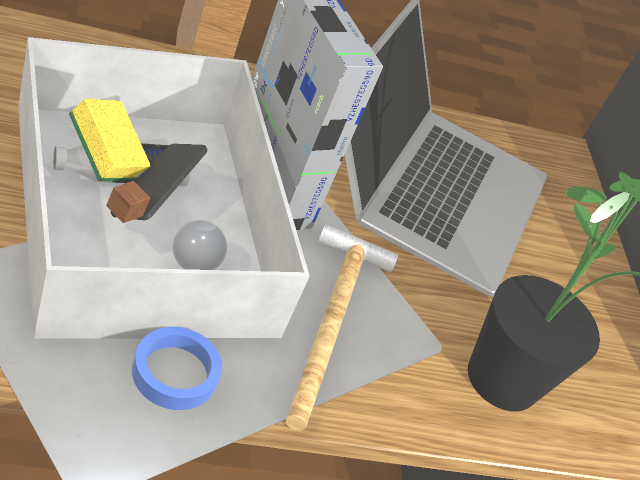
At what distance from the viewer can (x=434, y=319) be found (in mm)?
1385

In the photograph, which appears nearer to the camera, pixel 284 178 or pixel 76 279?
pixel 76 279

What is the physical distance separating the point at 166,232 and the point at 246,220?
0.119 meters

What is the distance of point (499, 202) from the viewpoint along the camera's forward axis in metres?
1.587

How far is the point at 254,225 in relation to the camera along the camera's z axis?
4.503 ft

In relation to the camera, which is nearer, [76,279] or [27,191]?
[76,279]

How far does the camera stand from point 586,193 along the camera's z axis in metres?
1.087

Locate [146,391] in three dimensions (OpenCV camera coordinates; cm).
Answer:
(-19.5, 17.0, 114.9)

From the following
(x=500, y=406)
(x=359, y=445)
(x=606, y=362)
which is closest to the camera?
(x=359, y=445)

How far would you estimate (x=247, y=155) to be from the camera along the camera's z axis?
1.411m

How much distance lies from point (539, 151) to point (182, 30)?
1.629 m

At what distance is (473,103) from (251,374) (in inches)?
96.65

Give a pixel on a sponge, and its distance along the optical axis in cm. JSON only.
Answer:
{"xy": [109, 139], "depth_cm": 127.7}

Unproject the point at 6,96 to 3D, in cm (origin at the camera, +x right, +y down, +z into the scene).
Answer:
(-43.7, -20.0, 142.5)

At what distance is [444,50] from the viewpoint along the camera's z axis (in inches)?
145.50

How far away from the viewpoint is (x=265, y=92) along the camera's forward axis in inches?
55.00

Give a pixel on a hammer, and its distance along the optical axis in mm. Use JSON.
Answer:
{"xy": [334, 315], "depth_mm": 1297}

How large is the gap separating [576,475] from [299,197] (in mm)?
502

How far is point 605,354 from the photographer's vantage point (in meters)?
1.443
